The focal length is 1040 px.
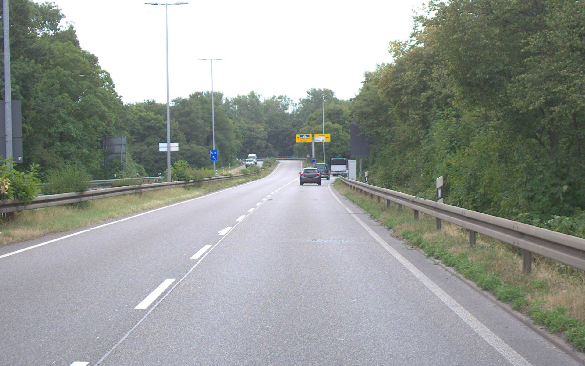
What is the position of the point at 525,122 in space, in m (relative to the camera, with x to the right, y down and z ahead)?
(6.33, -1.52, 28.15)

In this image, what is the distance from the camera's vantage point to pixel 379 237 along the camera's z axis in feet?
74.6

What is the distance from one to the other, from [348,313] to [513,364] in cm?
311

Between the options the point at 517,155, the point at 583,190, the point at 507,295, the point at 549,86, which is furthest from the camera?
the point at 517,155

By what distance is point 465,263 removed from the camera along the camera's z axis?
49.2 feet

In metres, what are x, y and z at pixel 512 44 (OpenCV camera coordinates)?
(5.80, -3.49, 27.28)

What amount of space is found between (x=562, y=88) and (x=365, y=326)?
658 inches

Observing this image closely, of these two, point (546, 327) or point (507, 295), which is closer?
point (546, 327)

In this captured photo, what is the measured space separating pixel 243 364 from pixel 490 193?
2834 cm

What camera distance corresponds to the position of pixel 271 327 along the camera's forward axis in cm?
1002

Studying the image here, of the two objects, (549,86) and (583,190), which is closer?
(549,86)

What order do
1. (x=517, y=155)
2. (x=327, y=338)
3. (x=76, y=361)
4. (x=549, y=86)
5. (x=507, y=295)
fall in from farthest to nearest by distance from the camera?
(x=517, y=155) → (x=549, y=86) → (x=507, y=295) → (x=327, y=338) → (x=76, y=361)

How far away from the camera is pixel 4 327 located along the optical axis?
9.98m

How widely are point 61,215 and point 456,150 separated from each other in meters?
22.7

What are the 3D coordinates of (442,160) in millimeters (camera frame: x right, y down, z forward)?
(6995, -868, 47997)

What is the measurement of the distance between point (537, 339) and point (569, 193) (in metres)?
18.3

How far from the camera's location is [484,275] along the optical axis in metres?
13.3

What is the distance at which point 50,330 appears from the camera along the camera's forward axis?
9.83 meters

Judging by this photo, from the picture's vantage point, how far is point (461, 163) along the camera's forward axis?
39.4 m

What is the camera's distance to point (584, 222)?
23.4 meters

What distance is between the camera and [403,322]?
33.9ft

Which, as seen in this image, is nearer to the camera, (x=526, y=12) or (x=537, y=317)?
(x=537, y=317)

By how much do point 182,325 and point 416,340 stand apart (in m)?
2.35
